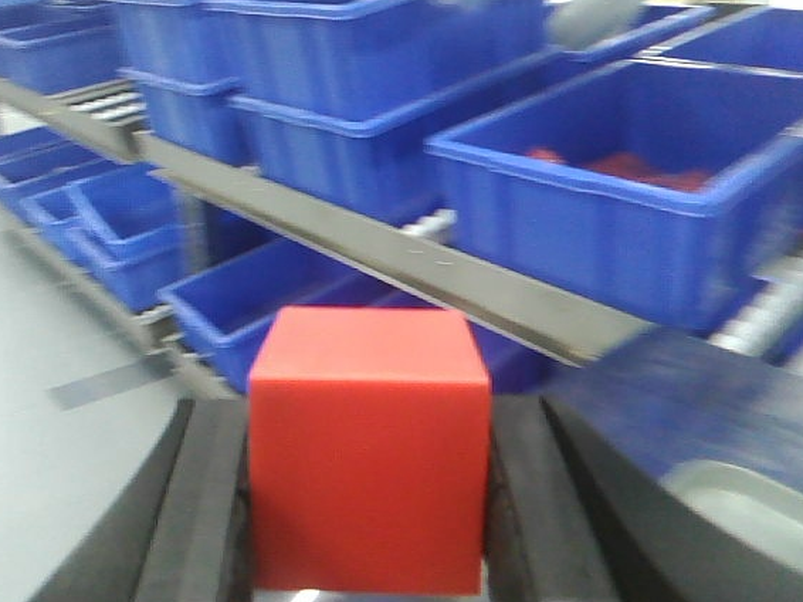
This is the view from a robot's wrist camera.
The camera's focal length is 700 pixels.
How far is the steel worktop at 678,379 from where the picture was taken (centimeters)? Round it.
65
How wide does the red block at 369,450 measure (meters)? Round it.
0.04
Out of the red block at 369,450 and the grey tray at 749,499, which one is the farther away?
grey tray
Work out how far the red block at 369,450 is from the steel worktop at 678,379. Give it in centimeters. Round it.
63
